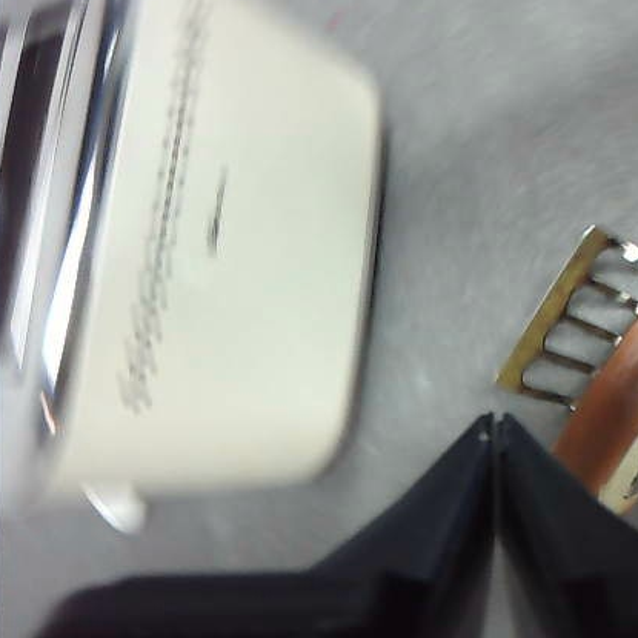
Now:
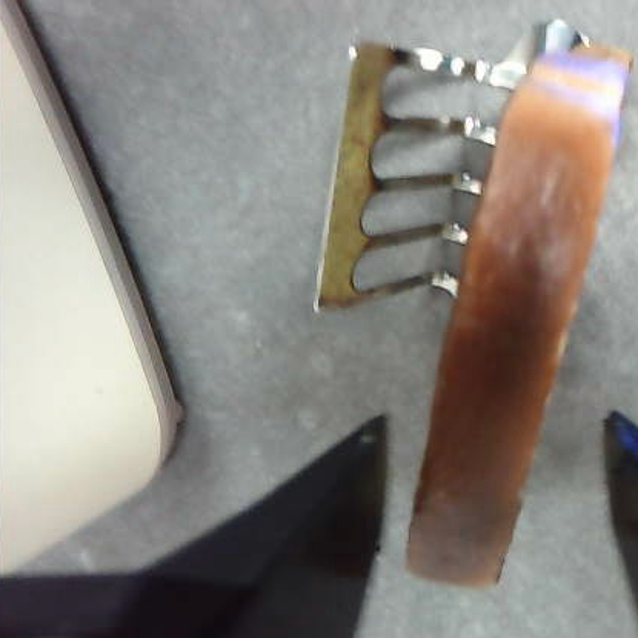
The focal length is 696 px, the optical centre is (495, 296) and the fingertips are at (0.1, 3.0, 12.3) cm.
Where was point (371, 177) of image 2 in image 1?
[564, 311]
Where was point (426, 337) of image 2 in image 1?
[551, 444]
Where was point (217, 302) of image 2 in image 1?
[413, 366]
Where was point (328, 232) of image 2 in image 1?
[517, 343]
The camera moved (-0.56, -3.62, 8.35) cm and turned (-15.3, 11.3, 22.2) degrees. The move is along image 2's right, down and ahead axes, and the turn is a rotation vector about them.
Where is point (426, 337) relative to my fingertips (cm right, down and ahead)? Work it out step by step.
Match in image 1: (551, 444)
Lens distortion: small
Corrected for the turn = (551, 444) rotated by (15.3, -11.3, -22.2) degrees = (432, 255)
Shift in y = 255 - 337 = -82 px
Pixels from centre = 255 - 296 = -41 px
Depth = (focal length * move down - pixels from centre * move ahead) / shift = (696 * (-3.62) - (-41) * 8.35) / (-82) = (-2519.52 - (-342.35)) / (-82) = -2177.17 / (-82) = 26.6 cm
Right of the camera = (x - centre x) * depth / focal length = (426 - 495) * 26.6 / 696 = -2.6 cm
Down from the camera = (y - centre y) * depth / focal length = (337 - 296) * 26.6 / 696 = 1.6 cm
Offset = (right, down, depth) - fingertips = (-2.6, 1.6, 26.6) - (0.1, 3.0, 12.3) = (-2.7, -1.4, 14.3) cm
Is that point where the fingertips would close? no
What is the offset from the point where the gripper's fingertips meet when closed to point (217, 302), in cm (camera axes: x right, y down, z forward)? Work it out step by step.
Match in image 1: (413, 366)
Lens distortion: small
Corrected for the turn = (413, 366) rotated by (15.3, -11.3, -22.2) degrees = (269, 237)
Shift in y = 237 - 302 = -65 px
Pixels from centre = 237 - 296 = -59 px
Depth = (focal length * move down - pixels from centre * move ahead) / shift = (696 * (-3.62) - (-59) * 8.35) / (-65) = (-2519.52 - (-492.65)) / (-65) = -2026.87 / (-65) = 31.2 cm
Right of the camera = (x - centre x) * depth / focal length = (217 - 495) * 31.2 / 696 = -12.5 cm
Down from the camera = (y - centre y) * depth / focal length = (302 - 296) * 31.2 / 696 = 0.3 cm
Offset = (right, down, depth) - fingertips = (-12.5, 0.3, 31.2) - (0.1, 3.0, 12.3) = (-12.6, -2.7, 18.9) cm
Is that point where the fingertips would close? no
